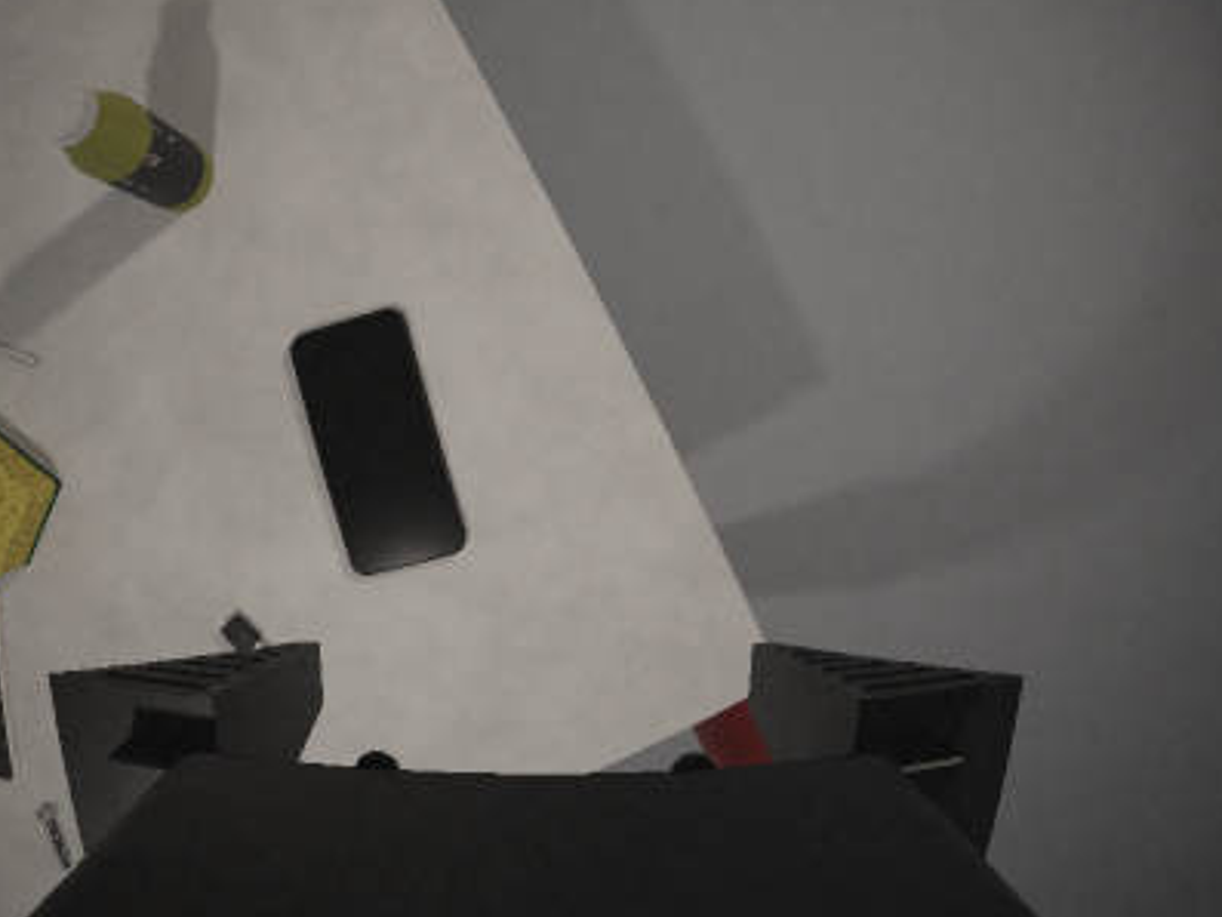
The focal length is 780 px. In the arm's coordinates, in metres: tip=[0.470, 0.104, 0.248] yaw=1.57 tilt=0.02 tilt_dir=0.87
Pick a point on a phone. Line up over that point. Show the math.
Phone: at (377, 441)
Spot straight below the gripper: (529, 469)
Error right in the image ≈ -0.083 m
Error up in the image ≈ 0.016 m
Image right, in the arm's axes = (cos(yaw), sin(yaw)) = (cos(1.57), sin(1.57)) = (0.001, 1.000)
Image up, in the arm's axes = (-sin(yaw), cos(yaw)) = (-1.000, 0.001)
Move = error right · image right + error up · image up = -0.083 · (0.001, 1.000) + 0.016 · (-1.000, 0.001) = (-0.016, -0.083) m
New position = tip + move = (0.470, 0.104) + (-0.016, -0.083) = (0.454, 0.021) m
Length of the move = √((-0.016)² + (-0.083)²) = 0.085 m
Lined up to begin with (within 0.02 m)? 0.085 ≥ 0.02, so no
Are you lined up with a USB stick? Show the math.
USB stick: at (241, 635)
Spot straight below the gripper: (529, 469)
Error right in the image ≈ -0.168 m
Error up in the image ≈ -0.100 m
Image right, in the arm's axes = (cos(yaw), sin(yaw)) = (cos(1.57), sin(1.57)) = (0.001, 1.000)
Image up, in the arm's axes = (-sin(yaw), cos(yaw)) = (-1.000, 0.001)
Move = error right · image right + error up · image up = -0.168 · (0.001, 1.000) + (-0.100) · (-1.000, 0.001) = (0.100, -0.168) m
New position = tip + move = (0.470, 0.104) + (0.100, -0.168) = (0.570, -0.064) m
Length of the move = √(0.100² + (-0.168)²) = 0.196 m
Lined up (within 0.02 m)? 0.196 ≥ 0.02, so no
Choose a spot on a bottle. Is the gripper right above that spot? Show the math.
Bottle: at (121, 146)
Spot straight below the gripper: (529, 469)
Error right in the image ≈ -0.193 m
Error up in the image ≈ 0.161 m
Image right, in the arm's axes = (cos(yaw), sin(yaw)) = (cos(1.57), sin(1.57)) = (0.001, 1.000)
Image up, in the arm's axes = (-sin(yaw), cos(yaw)) = (-1.000, 0.001)
Move = error right · image right + error up · image up = -0.193 · (0.001, 1.000) + 0.161 · (-1.000, 0.001) = (-0.161, -0.193) m
New position = tip + move = (0.470, 0.104) + (-0.161, -0.193) = (0.309, -0.089) m
Length of the move = √((-0.161)² + (-0.193)²) = 0.251 m
Lined up (within 0.02 m)? 0.251 ≥ 0.02, so no
